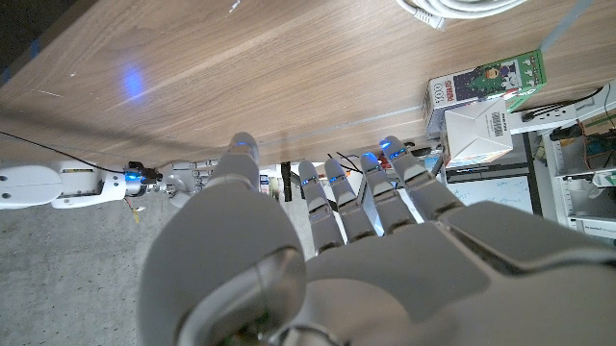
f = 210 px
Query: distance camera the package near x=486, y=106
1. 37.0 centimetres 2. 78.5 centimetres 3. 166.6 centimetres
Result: 1
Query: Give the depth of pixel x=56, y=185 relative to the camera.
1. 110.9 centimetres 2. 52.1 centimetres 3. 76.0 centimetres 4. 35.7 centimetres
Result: 4
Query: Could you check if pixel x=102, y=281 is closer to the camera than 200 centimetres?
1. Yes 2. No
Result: 1
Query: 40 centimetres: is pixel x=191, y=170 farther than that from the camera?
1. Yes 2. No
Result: 1
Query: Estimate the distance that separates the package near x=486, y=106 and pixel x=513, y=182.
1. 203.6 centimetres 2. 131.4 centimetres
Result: 1
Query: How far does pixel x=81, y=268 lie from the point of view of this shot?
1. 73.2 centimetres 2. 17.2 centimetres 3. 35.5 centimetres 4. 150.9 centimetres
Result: 1
